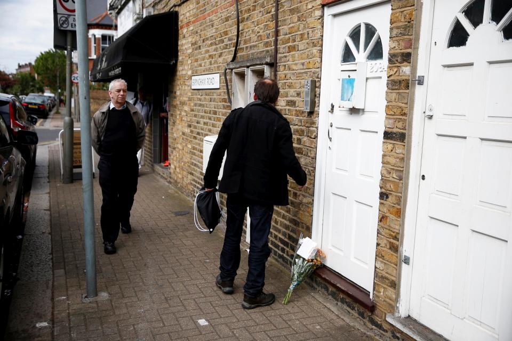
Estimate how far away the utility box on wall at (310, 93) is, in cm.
469.1
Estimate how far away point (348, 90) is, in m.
4.20
